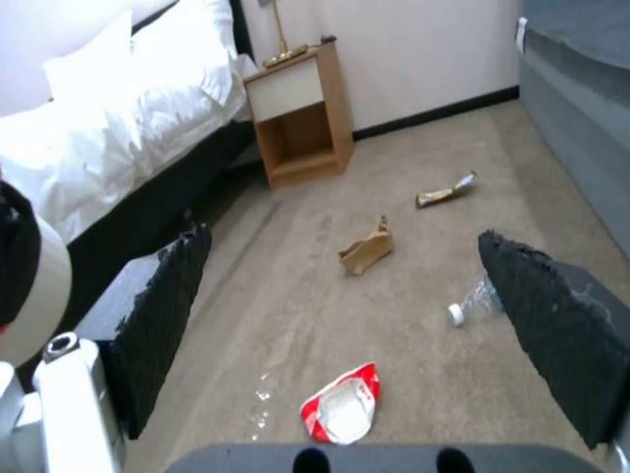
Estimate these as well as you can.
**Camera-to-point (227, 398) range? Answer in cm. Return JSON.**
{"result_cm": 74.3}

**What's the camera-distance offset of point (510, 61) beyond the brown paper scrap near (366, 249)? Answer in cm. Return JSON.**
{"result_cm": 60.2}

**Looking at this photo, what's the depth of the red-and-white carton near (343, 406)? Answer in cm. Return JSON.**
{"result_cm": 60.2}

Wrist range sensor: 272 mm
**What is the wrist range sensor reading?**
272 mm

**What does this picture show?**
It shows an open robot gripper above a bedroom carpet littered with a few pieces of trash, near a bed and a nightstand.

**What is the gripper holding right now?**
Nothing; it's empty.

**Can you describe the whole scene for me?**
A gripper with dark, rough-edged fingers is over a beige carpet in a bedroom, with several pieces of litter on the floor, including a clear plastic bottle, a crumpled brown piece and a red and white wrapper. A bed with white bedding is on the left, and a wooden nightstand with a lamp base on it stands by the far wall. A grey-blue piece of furniture is along the right side.

